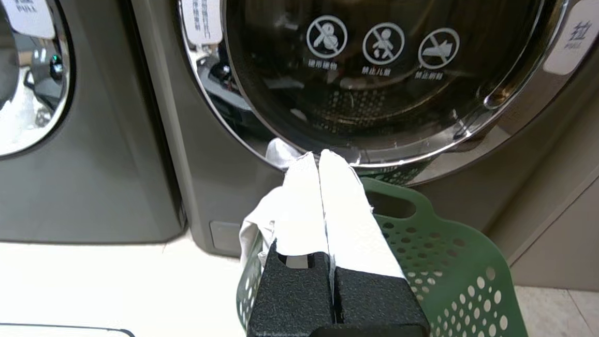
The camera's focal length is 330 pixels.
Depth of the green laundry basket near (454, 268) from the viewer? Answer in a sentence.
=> In camera coordinates, the green laundry basket near (454, 268) has a depth of 60.8 centimetres.
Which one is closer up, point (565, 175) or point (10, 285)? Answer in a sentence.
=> In the depth comparison of point (565, 175) and point (10, 285), the closer one is point (565, 175).
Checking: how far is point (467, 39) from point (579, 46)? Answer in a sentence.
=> Taking depth into account, point (467, 39) and point (579, 46) are 14.2 centimetres apart.
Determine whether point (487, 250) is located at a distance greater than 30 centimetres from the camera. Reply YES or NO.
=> YES
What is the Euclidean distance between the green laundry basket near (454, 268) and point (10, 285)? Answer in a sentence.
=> The straight-line distance between the green laundry basket near (454, 268) and point (10, 285) is 95.5 centimetres.
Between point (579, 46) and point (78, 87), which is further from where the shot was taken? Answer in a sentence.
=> Ranking point (78, 87) and point (579, 46) by depth, the farther comes out as point (78, 87).
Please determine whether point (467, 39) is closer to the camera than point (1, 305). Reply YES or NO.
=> YES
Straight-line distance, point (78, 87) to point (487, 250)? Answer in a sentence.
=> The direct distance between point (78, 87) and point (487, 250) works out to 70.7 centimetres.
